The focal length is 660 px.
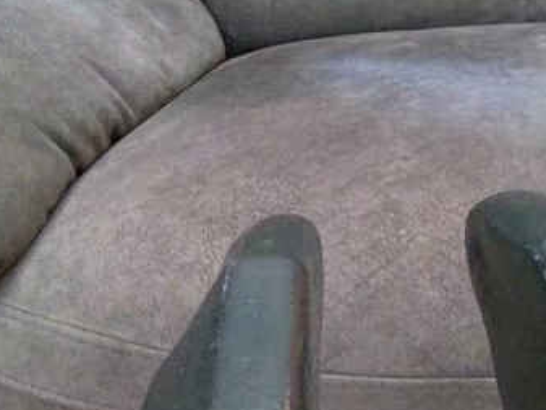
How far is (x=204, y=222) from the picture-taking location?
1.254 feet

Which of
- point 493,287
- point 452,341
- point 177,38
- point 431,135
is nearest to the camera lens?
point 493,287

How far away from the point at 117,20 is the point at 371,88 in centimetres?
24.3

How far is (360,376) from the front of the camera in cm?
32.5

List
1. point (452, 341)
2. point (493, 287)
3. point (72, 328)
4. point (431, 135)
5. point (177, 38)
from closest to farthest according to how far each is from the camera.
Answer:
point (493, 287), point (452, 341), point (72, 328), point (431, 135), point (177, 38)

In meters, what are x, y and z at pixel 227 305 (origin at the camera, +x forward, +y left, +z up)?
(0.068, 0.005, -0.010)

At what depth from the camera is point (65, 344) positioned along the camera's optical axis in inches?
14.18

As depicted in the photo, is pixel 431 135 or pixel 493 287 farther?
pixel 431 135

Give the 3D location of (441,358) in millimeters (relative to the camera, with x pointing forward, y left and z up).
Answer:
(317, -85, -77)

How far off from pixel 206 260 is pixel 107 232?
2.73 inches

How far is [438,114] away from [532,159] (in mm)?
78

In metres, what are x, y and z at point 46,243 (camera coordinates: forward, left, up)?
(0.396, 0.134, -0.023)

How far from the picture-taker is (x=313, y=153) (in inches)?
16.28

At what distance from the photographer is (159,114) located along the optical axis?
1.786 feet

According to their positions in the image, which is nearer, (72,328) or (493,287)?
(493,287)

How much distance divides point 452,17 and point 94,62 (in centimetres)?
40.0

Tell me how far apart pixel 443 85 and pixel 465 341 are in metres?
0.223

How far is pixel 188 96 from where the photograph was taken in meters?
0.572

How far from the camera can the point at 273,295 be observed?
6.9 centimetres

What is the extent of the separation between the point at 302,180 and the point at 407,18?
40.7 centimetres

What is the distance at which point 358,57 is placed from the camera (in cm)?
58.3

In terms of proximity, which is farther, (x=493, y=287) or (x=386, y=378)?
(x=386, y=378)

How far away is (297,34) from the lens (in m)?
0.758
